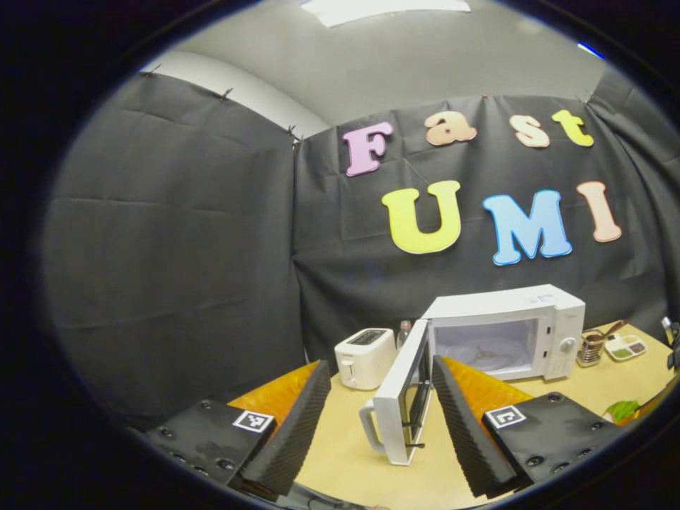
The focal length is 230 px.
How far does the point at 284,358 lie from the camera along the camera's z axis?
942mm

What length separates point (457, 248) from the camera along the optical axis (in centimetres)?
82.2

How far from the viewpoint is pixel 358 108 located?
7.298 feet

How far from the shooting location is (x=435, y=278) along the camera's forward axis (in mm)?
856

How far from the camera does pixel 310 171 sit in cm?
122.7

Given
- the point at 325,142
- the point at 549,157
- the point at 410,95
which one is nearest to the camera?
the point at 549,157

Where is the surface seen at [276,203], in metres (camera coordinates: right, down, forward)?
(-0.332, -0.296, 1.109)

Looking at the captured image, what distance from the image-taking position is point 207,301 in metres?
0.728

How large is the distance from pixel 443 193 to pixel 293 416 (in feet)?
3.232

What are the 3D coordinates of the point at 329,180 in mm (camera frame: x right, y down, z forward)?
(-70, -452, 1166)

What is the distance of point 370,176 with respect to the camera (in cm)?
106.4

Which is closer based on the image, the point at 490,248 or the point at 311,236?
the point at 490,248

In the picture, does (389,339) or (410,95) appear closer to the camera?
(389,339)

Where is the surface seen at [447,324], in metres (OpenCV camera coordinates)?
(0.260, 0.198, 0.489)

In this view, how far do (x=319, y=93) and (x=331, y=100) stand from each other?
194 mm

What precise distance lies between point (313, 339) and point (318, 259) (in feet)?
1.593

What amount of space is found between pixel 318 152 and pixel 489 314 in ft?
4.151

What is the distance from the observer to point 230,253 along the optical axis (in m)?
0.853

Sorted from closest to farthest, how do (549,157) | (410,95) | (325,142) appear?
(549,157) → (325,142) → (410,95)

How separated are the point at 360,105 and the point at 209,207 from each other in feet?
7.781

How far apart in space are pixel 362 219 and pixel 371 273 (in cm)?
28.4

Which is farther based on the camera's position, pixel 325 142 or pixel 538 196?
pixel 325 142

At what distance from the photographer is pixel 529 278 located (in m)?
0.661
